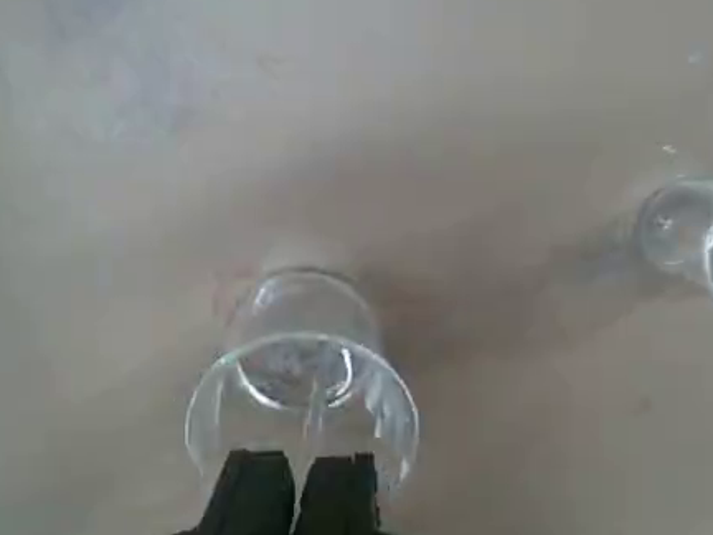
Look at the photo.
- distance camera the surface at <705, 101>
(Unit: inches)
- It's 11.6 inches away.
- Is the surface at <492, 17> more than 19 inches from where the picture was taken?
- Nope.
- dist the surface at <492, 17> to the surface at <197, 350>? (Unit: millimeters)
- ~201 millimeters
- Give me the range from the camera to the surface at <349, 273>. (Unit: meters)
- That's 0.300 meters.
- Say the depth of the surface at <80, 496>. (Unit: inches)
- 12.4 inches or so.
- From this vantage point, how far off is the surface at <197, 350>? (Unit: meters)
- Close to 0.302 meters.
